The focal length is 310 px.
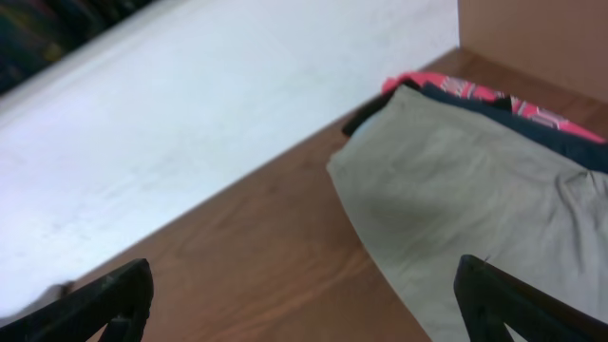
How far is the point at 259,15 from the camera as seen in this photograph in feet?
1.736

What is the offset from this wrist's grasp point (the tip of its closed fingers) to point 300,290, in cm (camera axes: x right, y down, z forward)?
(-0.1, 15.8, 39.7)

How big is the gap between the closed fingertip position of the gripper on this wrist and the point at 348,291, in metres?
0.400

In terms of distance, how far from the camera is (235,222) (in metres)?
0.643

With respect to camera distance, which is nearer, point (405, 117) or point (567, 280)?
point (567, 280)

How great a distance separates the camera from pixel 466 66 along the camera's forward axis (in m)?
0.663

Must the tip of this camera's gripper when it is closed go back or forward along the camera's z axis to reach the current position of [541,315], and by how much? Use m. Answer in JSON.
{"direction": "back", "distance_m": 0.032}

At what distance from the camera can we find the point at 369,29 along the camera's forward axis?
614mm

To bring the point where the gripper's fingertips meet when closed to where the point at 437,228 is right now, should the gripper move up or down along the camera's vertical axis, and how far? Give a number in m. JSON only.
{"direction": "down", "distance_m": 0.050}

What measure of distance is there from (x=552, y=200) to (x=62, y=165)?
77.8 cm

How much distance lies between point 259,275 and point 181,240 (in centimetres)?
23.5

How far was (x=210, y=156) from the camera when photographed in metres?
0.653

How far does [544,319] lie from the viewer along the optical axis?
6.2cm

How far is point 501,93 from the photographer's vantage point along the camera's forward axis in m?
0.552

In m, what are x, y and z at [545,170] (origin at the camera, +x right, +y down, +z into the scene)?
(0.326, 0.001, 0.406)

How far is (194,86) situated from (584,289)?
623mm

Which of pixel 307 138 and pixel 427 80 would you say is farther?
pixel 307 138

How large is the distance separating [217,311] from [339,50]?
53.8 centimetres

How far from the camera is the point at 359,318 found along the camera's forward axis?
42.9 centimetres

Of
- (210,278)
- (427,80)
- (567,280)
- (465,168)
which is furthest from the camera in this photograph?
(427,80)

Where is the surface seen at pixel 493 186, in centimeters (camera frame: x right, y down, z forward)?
(26.7, 2.3, 42.5)

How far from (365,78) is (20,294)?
909mm

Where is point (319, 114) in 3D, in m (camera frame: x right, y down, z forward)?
(0.041, -0.123, 0.689)

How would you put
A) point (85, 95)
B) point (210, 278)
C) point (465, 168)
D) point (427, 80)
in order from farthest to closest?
point (427, 80)
point (210, 278)
point (85, 95)
point (465, 168)

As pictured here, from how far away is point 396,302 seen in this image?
1.389 feet

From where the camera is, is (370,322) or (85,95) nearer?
(370,322)

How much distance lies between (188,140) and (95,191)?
0.690 ft
